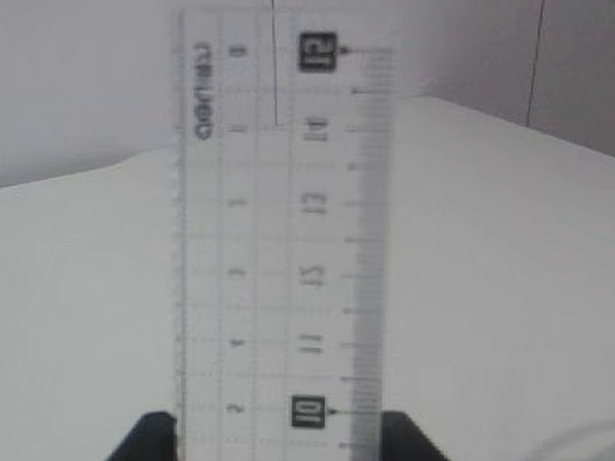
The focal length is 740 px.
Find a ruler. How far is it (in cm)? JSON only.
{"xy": [281, 89], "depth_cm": 10.0}
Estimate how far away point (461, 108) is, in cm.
89.2
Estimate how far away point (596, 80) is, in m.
1.051
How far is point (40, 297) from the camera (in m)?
0.544
